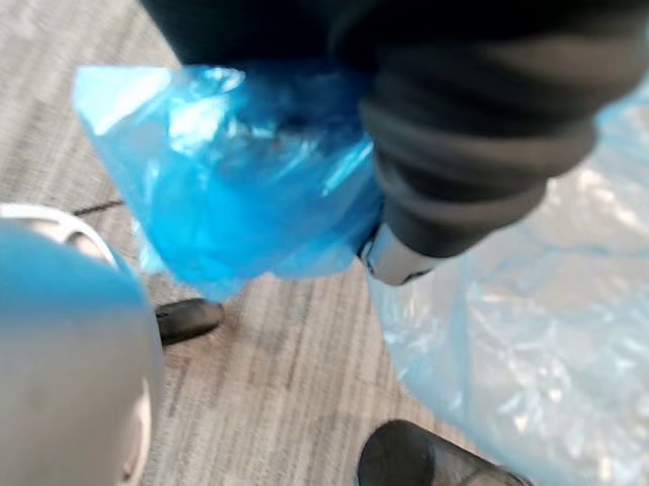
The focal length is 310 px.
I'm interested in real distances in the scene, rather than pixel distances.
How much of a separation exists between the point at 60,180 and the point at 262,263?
23.69 inches

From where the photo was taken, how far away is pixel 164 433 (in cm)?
50.8

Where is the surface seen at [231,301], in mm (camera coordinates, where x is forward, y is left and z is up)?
(568, 191, -91)

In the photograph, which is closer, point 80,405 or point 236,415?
point 80,405

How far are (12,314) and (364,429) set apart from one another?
647 mm

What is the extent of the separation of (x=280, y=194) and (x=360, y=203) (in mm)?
22

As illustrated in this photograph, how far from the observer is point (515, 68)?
0.133 feet

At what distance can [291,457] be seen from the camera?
0.58 meters

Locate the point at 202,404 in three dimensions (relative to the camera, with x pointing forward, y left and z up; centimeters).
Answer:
(53.3, 23.0, -26.4)

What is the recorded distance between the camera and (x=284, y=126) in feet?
0.22

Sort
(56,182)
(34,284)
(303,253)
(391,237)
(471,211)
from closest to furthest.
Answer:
(471,211) < (391,237) < (303,253) < (34,284) < (56,182)

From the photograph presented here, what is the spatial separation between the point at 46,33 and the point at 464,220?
0.79 m

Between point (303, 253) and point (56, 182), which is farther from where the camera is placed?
point (56, 182)

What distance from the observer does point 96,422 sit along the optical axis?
6.38 inches

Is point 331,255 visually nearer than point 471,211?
No

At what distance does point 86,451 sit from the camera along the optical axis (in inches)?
6.19

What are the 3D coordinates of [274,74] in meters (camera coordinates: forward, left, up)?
(0.064, 0.013, 0.037)

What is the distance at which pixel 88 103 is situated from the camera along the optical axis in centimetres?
7.3

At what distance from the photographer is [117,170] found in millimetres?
76

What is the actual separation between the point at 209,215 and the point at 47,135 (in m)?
0.64

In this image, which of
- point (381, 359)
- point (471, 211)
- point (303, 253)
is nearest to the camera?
point (471, 211)

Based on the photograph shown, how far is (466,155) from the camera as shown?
51mm

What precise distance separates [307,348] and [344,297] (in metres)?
0.13
